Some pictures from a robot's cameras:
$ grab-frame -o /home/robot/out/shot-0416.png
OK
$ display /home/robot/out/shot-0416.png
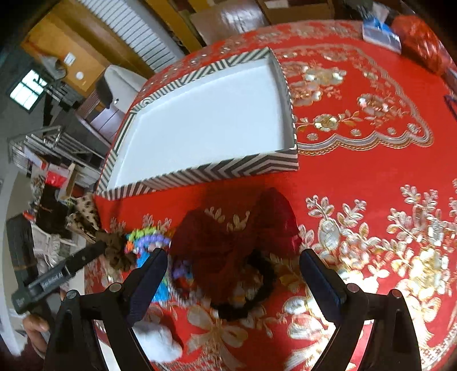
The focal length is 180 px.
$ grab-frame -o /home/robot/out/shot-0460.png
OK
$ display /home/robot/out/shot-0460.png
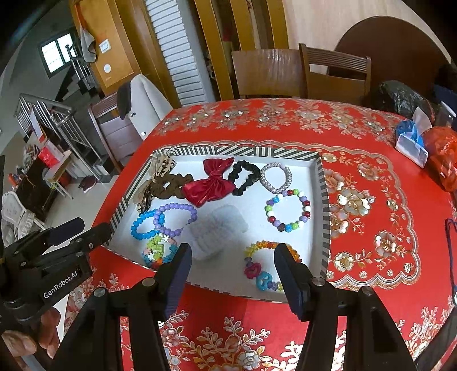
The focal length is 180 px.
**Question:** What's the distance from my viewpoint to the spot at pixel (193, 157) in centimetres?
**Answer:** 34 cm.

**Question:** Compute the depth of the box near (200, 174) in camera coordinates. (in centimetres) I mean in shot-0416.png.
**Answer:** 17 cm.

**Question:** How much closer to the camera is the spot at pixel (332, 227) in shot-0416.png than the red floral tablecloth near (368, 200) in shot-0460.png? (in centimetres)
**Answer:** 10 cm.

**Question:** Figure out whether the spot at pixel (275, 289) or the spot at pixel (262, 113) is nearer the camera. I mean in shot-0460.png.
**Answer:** The spot at pixel (275, 289).

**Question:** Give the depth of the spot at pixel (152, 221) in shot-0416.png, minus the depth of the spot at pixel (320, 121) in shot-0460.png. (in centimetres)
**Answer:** -15 cm.

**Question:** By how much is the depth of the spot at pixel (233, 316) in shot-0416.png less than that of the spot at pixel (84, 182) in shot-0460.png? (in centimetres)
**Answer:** 170 cm.

